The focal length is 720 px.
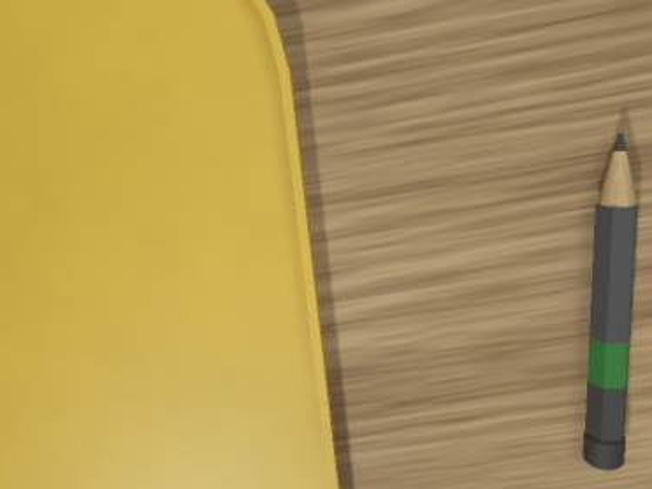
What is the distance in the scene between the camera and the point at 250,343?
0.204 metres

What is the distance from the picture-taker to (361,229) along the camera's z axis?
0.199m

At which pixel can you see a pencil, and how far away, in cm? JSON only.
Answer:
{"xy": [610, 313], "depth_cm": 19.3}

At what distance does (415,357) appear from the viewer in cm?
20.8

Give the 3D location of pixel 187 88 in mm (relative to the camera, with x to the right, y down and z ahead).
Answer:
(-37, -41, 188)

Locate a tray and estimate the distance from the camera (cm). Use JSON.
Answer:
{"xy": [21, 250], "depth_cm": 19.8}

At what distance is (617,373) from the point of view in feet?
0.647

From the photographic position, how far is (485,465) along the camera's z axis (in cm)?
21.5

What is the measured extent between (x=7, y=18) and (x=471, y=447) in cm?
17.6

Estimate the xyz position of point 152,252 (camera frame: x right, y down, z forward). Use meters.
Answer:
(-0.049, 0.002, 0.198)

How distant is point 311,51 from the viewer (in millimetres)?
188

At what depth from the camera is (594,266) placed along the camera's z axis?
0.195 meters

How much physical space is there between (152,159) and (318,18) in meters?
0.058

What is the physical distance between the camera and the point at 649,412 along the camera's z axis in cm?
21.1
